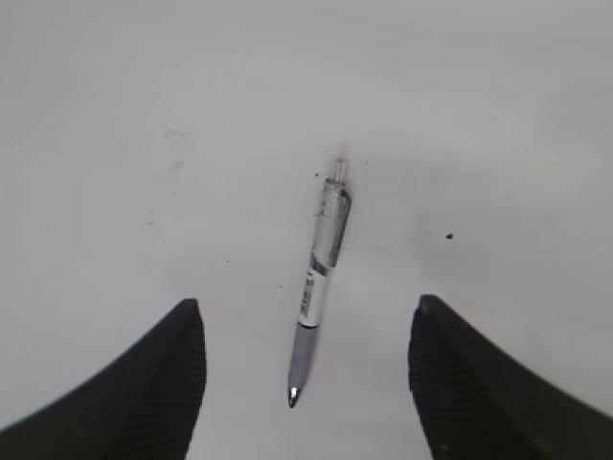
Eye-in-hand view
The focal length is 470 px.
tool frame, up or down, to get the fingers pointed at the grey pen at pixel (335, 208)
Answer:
Shift down.
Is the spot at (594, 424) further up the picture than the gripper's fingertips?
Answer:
No.
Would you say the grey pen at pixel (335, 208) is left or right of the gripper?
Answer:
Right, no doubt.
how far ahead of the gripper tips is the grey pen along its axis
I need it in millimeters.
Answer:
Something like 125 mm.
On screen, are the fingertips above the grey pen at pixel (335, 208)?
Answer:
No.
